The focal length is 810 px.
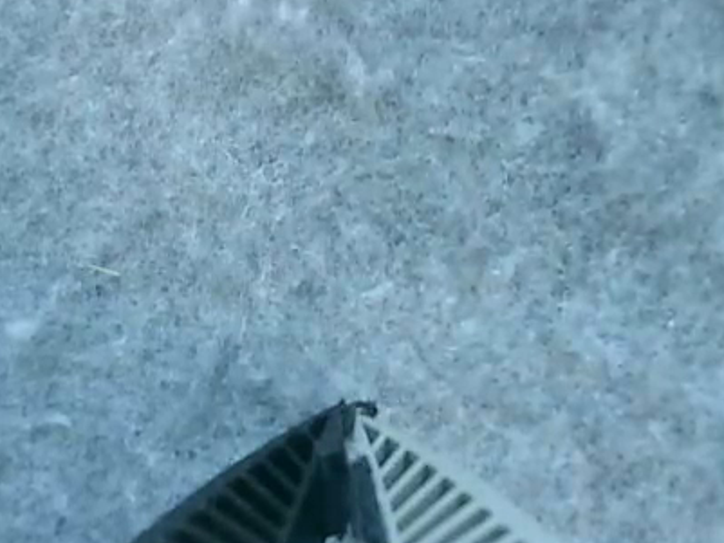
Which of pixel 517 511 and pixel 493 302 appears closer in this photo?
pixel 517 511

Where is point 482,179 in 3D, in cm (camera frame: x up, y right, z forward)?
(1.5, 2.0, 13.8)

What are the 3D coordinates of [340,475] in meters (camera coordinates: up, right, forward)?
(-0.030, -0.003, 0.118)

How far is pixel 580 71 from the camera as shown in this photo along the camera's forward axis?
139 millimetres

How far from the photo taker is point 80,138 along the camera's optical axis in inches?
5.78

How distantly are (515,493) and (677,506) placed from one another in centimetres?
2.5

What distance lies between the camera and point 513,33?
0.14 m

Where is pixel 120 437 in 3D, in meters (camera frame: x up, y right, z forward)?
(-0.028, -0.041, 0.138)

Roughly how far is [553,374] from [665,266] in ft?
0.08

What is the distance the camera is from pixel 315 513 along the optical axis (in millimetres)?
113

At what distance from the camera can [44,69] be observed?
15.0 cm

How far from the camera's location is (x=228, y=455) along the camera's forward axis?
136mm

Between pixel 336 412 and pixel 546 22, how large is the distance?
75mm

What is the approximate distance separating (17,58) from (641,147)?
0.364 ft

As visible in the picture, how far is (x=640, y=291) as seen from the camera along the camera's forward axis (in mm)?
132

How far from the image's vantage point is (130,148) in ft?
0.48

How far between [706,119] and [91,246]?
0.11 meters

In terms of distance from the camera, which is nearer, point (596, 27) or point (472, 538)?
point (472, 538)

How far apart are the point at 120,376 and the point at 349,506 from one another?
0.156ft

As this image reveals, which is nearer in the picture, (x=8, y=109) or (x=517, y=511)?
(x=517, y=511)

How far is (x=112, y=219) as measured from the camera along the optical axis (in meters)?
0.14
